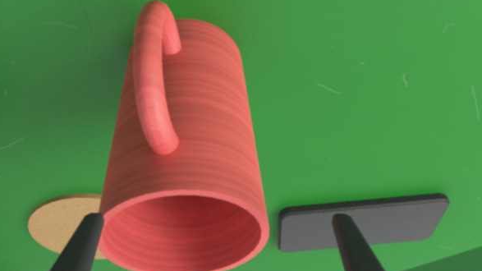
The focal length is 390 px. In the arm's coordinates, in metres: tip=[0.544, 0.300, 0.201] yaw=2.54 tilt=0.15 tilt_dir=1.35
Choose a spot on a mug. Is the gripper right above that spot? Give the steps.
Mug: at (185, 158)
Where the gripper would land: (207, 36)
Gap right in the picture: about -0.011 m
Gap up in the picture: about 0.009 m, after correcting for the viewing angle (in raw pixels, the point is below the landing spot)
Picture right, in the arm's axes = (cos(yaw), sin(yaw)) = (cos(2.54), sin(2.54)) = (-0.824, 0.566)
Picture up, in the arm's axes = (-sin(yaw), cos(yaw)) = (-0.566, -0.824)
Move = gap right * picture right + gap up * picture up = -0.011 * (-0.824, 0.566) + 0.009 * (-0.566, -0.824) = (0.004, -0.014) m
Target = tip + move = (0.544, 0.300) + (0.004, -0.014) = (0.548, 0.286) m
Length of the move = sqrt(0.004^2 + (-0.014)^2) = 0.015 m
Lined up (within 0.02 m)? 0.015 < 0.02, so yes
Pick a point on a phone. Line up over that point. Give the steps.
Phone: at (369, 218)
Where the gripper would land: (207, 36)
Gap right in the picture: about 0.138 m
Gap up in the picture: about -0.193 m
Picture right, in the arm's axes = (cos(yaw), sin(yaw)) = (cos(2.54), sin(2.54)) = (-0.824, 0.566)
Picture up, in the arm's axes = (-sin(yaw), cos(yaw)) = (-0.566, -0.824)
Move = gap right * picture right + gap up * picture up = 0.138 * (-0.824, 0.566) + (-0.193) * (-0.566, -0.824) = (-0.004, 0.237) m
Target = tip + move = (0.544, 0.300) + (-0.004, 0.237) = (0.540, 0.537) m
Length of the move = sqrt((-0.004)^2 + 0.237^2) = 0.237 m
Lined up already (within 0.02 m)? 0.237 >= 0.02, so no
